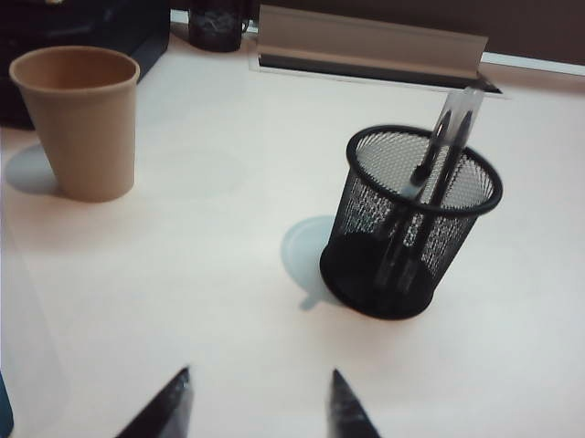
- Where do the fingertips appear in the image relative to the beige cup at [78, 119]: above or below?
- In the image, the fingertips are below the beige cup at [78, 119].
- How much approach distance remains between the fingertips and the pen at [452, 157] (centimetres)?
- Approximately 18.1 centimetres.
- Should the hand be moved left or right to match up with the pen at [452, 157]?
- Right, no doubt.
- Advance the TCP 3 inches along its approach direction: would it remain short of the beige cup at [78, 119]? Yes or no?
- Yes
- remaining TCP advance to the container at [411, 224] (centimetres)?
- Roughly 12.7 centimetres ahead of the tips.
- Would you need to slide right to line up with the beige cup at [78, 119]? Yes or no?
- No
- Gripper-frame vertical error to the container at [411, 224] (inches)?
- Move 1.1 inches down.
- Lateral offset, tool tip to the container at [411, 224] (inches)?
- 2.6 inches right or so.
